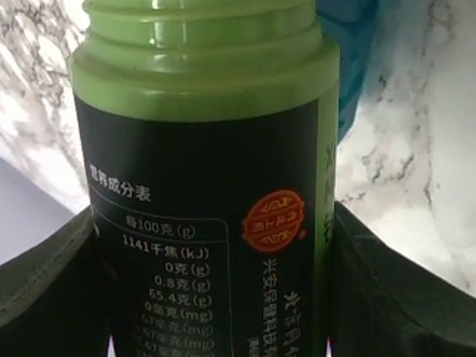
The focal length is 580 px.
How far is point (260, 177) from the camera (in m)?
0.10
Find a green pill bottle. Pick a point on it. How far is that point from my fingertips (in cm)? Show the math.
Where the fingertips would meet: at (223, 208), depth ~ 14.9 cm
Green pill bottle: at (207, 202), depth ~ 9.6 cm
Forward = object depth - fingertip depth = 9.6 - 14.9 = -5.3 cm
Right of the fingertips ~ 0.0 cm
Down from the fingertips ~ -0.8 cm
Straight-line distance = sqrt(forward**2 + right**2 + down**2) = sqrt((-5.3)**2 + 0.0**2 + (-0.8)**2) = 5.4 cm
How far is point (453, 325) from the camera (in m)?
0.07
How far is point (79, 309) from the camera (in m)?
0.10
